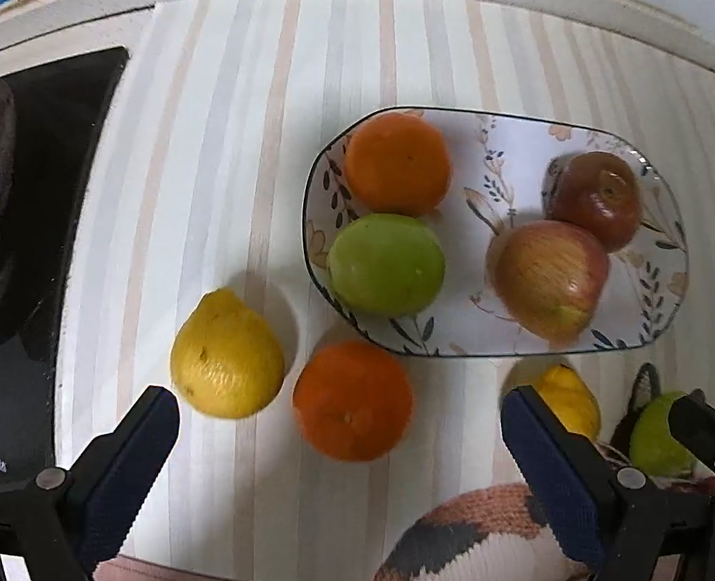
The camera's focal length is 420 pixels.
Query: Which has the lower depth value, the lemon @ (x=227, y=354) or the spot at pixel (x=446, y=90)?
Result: the lemon @ (x=227, y=354)
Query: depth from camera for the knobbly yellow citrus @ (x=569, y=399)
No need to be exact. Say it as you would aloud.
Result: eight inches
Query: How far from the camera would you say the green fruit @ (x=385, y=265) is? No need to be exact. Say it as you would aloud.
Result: eight inches
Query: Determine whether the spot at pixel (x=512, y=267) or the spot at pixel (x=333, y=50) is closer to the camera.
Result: the spot at pixel (x=512, y=267)
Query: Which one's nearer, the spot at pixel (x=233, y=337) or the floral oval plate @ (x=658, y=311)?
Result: the spot at pixel (x=233, y=337)
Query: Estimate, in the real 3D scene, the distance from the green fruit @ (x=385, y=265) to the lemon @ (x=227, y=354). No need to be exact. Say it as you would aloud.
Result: three inches
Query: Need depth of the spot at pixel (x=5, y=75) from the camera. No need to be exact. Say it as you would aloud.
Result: eleven inches
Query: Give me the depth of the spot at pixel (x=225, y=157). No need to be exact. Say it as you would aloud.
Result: eleven inches
